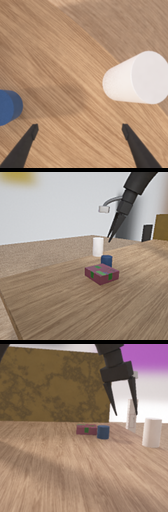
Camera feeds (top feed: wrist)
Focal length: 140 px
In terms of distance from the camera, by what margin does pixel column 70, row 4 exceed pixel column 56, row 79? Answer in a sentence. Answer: Pixel column 70, row 4 is farther from the camera than pixel column 56, row 79 by 68.9 cm.
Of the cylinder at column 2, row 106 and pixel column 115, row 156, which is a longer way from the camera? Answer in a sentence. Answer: In this photo, of the cylinder at column 2, row 106 and pixel column 115, row 156, the more distant one is pixel column 115, row 156.
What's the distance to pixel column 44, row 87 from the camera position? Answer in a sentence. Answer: The camera is separated from pixel column 44, row 87 by 19.5 cm.
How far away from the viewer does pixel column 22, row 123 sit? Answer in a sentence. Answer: From where the picture was taken, pixel column 22, row 123 is about 18.6 cm away.
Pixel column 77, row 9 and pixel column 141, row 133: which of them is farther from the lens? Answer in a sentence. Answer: Looking at pixel column 77, row 9 and pixel column 141, row 133, the one further back is pixel column 77, row 9.
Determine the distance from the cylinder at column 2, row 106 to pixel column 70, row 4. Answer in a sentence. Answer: The estimated distance from pixel column 70, row 4 to the cylinder at column 2, row 106 is 93.9 cm.
